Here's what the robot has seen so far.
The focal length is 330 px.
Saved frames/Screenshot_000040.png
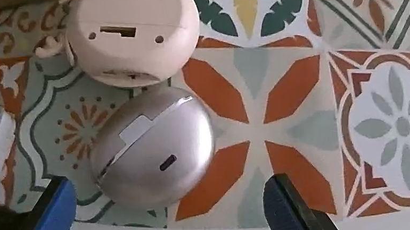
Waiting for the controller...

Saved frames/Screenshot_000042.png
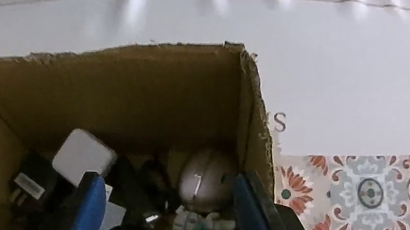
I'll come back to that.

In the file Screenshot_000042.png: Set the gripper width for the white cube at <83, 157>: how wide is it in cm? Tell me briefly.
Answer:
roughly 4.6 cm
